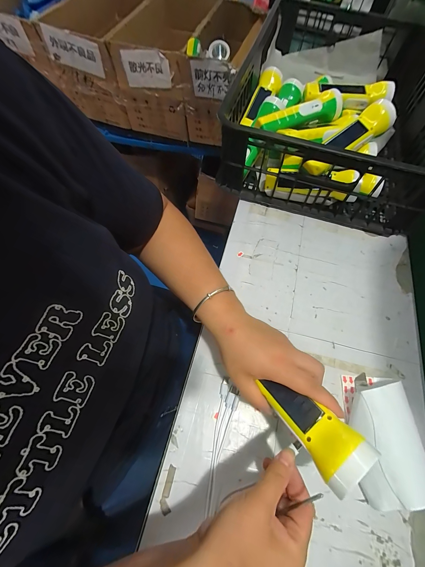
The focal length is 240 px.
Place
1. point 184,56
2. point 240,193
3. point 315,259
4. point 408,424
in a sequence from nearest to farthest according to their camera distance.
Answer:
point 408,424 → point 315,259 → point 240,193 → point 184,56

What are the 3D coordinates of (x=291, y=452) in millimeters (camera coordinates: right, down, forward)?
(77, 162, 222)

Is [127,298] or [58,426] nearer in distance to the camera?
[58,426]

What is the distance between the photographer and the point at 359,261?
410 mm

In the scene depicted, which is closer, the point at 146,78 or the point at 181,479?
the point at 181,479

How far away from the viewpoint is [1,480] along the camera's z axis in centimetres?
15.5

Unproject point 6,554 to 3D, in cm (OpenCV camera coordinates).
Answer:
(-13.0, 17.3, 16.1)

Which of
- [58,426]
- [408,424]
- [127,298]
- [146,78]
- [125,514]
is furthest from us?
[146,78]

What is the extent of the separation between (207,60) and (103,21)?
69.8cm

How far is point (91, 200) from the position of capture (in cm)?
21.2

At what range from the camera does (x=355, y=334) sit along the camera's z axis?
352 millimetres

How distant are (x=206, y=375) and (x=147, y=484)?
6.32 inches

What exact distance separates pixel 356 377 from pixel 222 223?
0.875 metres

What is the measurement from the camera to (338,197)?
16.31 inches

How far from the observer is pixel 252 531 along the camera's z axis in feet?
0.579

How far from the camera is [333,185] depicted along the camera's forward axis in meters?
0.392

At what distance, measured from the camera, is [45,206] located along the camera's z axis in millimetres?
170

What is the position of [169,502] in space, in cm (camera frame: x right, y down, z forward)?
(-4.6, 24.8, 27.2)

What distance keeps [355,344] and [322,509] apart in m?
0.208

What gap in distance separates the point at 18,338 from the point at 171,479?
0.779 feet

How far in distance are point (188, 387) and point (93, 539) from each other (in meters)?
0.190

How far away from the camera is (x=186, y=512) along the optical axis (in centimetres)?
26.8

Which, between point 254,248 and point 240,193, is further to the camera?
point 240,193
